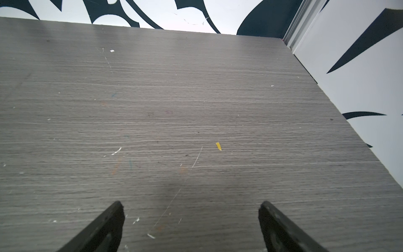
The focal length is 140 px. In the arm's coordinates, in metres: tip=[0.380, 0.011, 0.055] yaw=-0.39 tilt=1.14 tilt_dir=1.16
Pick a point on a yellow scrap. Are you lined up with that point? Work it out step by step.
Yellow scrap: at (218, 145)
Where the gripper would land, going straight down: (189, 219)
Error right in the image ≈ 0.036 m
Error up in the image ≈ 0.074 m
Image right, in the arm's axes = (cos(yaw), sin(yaw)) = (cos(-0.39), sin(-0.39)) = (0.925, -0.380)
Image up, in the arm's axes = (-sin(yaw), cos(yaw)) = (0.380, 0.925)
Move = error right * image right + error up * image up = 0.036 * (0.925, -0.380) + 0.074 * (0.380, 0.925) = (0.061, 0.055) m
New position = tip + move = (0.380, 0.011) + (0.061, 0.055) = (0.441, 0.066) m
Distance to move = sqrt(0.061^2 + 0.055^2) = 0.082 m
Lined up (within 0.02 m)? 0.082 >= 0.02, so no
